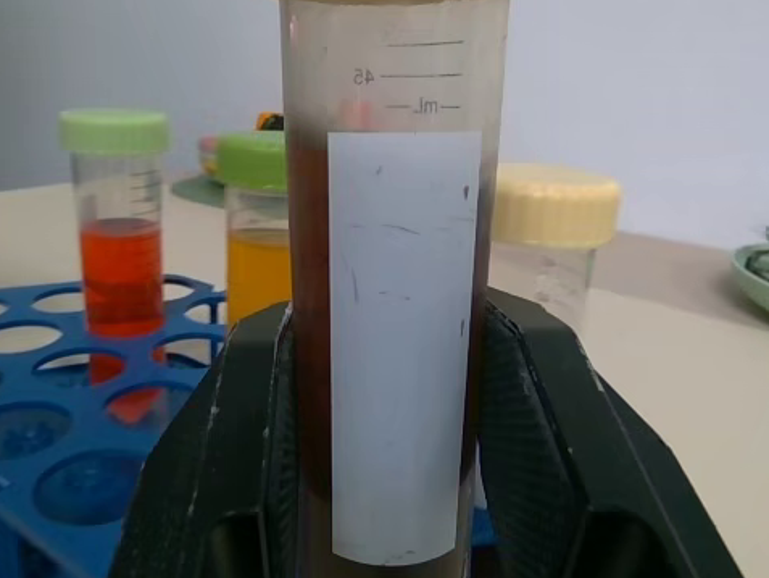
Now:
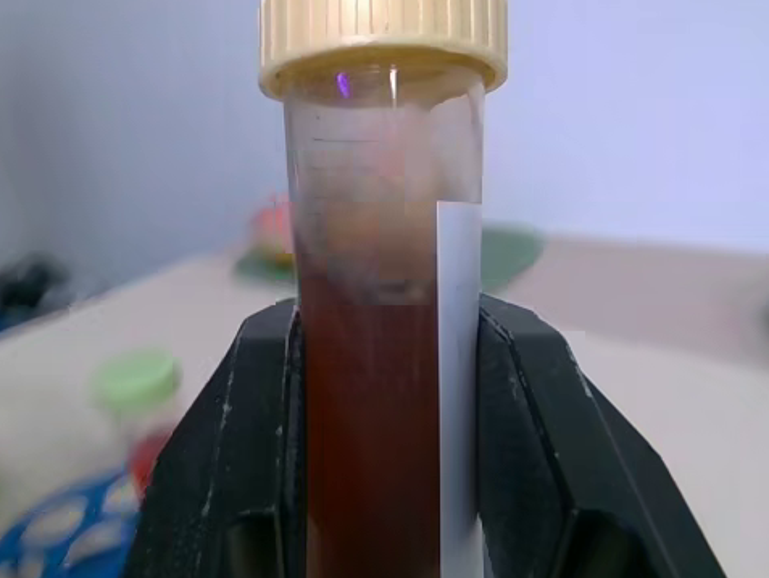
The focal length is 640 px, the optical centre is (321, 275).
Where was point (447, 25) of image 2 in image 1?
moved
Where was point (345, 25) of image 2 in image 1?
moved
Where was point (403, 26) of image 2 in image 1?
moved
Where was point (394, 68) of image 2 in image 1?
moved
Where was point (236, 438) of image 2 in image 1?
on the gripper
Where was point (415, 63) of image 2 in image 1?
moved
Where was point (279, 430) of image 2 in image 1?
on the gripper
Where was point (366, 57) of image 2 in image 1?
moved
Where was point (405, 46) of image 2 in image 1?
moved
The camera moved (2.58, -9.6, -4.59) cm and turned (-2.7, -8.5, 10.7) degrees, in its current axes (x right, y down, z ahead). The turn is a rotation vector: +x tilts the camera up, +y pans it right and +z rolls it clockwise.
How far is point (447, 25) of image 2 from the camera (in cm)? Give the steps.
Same point in image 1: it moved, so can't triangulate
Depth ≈ 7.1 cm
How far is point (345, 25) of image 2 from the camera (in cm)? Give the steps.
Same point in image 1: it moved, so can't triangulate
Depth ≈ 7.0 cm
